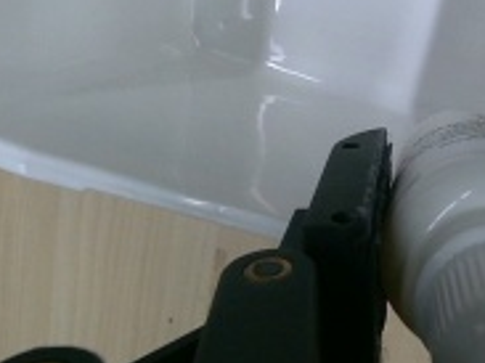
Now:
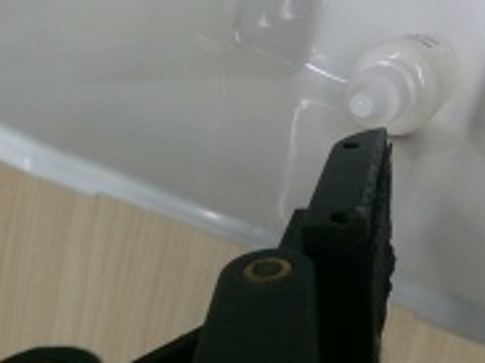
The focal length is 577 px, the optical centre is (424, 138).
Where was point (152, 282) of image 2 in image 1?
[139, 272]
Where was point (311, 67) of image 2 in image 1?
[268, 64]
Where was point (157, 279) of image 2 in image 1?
[143, 269]
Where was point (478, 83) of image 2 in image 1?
[420, 68]
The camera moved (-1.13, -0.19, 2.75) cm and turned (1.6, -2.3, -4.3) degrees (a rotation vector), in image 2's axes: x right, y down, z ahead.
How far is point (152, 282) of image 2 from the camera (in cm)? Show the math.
Same point in image 1: (139, 272)
Lens distortion: small
With the camera's turn undone = (139, 272) rotated by (-1.6, 2.3, 4.3) degrees = (156, 266)
Shift in y = 266 - 282 = -16 px
Pixels from centre = 266 - 138 = 128 px
Depth = (focal length * move down - pixels from centre * move ahead) / shift = (577 * (-0.19) - 128 * 2.75) / (-16) = (-109.63 - 352) / (-16) = -461.63 / (-16) = 28.9 cm
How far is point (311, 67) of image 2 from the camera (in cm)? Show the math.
Same point in image 1: (268, 64)
Lens distortion: small
With the camera's turn undone = (268, 64) rotated by (-1.6, 2.3, 4.3) degrees = (298, 70)
Shift in x = 298 - 311 = -13 px
Pixels from centre = 298 - 424 = -126 px
Depth = (focal length * move right - pixels from centre * move ahead) / shift = (577 * (-1.13) - (-126) * 2.75) / (-13) = (-652.01 - (-346.5)) / (-13) = -305.51 / (-13) = 23.5 cm
